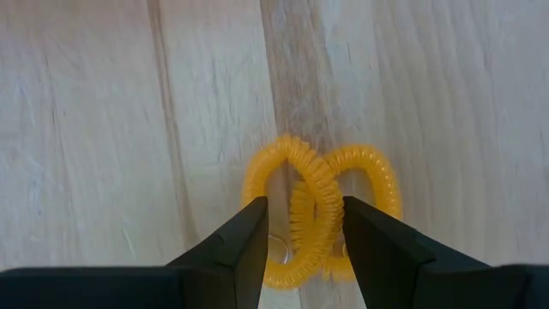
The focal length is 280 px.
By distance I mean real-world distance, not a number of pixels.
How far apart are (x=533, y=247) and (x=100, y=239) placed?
0.200 meters

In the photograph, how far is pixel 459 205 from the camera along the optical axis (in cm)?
12.7

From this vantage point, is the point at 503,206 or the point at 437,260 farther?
the point at 503,206

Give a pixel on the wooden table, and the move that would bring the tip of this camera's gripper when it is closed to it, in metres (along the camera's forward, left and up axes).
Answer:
[129,129], offset (0.014, 0.076, 0.032)

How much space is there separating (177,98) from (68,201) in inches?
2.68

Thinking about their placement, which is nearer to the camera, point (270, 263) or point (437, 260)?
point (437, 260)

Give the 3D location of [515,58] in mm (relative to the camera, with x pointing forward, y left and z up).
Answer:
(124, -108, 45)

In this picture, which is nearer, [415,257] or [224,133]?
[415,257]

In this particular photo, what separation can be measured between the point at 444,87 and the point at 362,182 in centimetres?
5.7

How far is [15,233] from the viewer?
0.125m

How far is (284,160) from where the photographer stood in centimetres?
12.1

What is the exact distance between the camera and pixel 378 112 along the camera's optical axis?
125mm

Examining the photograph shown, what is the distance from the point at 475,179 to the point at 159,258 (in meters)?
0.149

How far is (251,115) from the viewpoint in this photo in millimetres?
124

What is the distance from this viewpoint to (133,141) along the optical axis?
0.123m

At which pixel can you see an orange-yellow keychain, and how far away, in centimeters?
(319, 209), 11.2 centimeters

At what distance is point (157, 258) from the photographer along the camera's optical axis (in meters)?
0.126

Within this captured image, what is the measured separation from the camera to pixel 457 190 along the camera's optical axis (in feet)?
0.416

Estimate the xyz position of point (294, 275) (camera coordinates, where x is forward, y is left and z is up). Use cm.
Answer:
(11.3, -0.7, -4.8)
